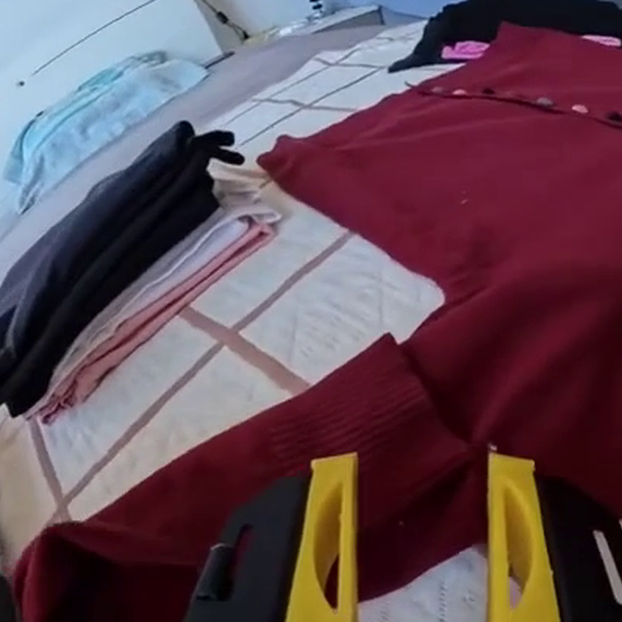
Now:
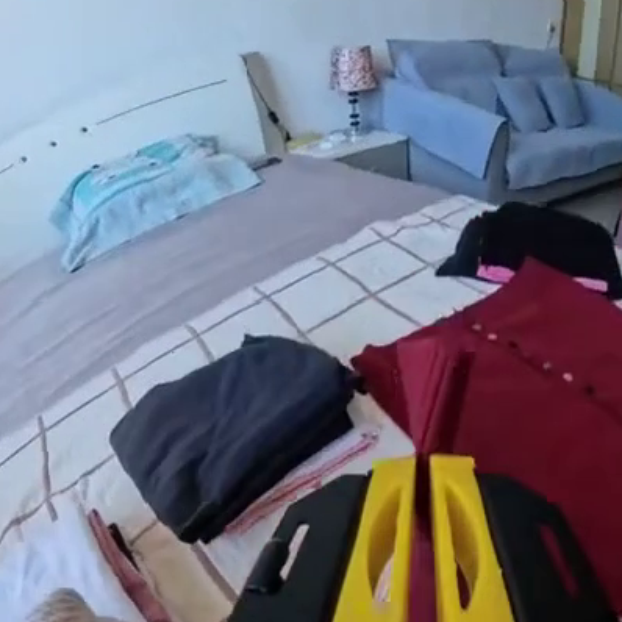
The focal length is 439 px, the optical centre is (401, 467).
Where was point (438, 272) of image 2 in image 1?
[392, 69]
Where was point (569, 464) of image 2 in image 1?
[601, 197]
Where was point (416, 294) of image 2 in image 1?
[362, 91]
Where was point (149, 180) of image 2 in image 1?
[89, 104]
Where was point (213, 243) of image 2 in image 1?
[150, 133]
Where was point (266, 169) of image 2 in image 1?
[218, 63]
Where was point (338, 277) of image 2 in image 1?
[271, 106]
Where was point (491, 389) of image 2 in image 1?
[456, 135]
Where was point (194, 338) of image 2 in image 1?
hidden
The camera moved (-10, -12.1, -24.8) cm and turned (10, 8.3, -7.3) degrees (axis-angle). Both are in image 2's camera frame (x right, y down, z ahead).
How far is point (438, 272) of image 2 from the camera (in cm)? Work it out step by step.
Match in image 1: (392, 69)
Lens distortion: too large to triangulate
Depth by eye: about 87.6 cm
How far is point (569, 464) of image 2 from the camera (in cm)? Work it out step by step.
Match in image 1: (601, 197)
Lens distortion: too large to triangulate
Depth by eye: about 55.1 cm
